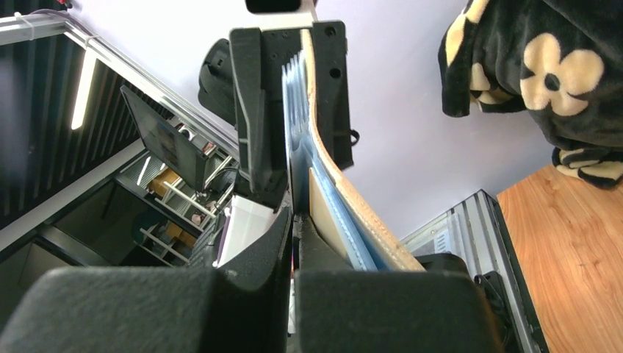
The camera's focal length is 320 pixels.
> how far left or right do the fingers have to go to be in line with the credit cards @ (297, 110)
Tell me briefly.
I'd say 0.001 meters right.
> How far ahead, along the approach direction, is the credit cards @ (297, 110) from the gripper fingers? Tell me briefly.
Around 0.024 meters forward.
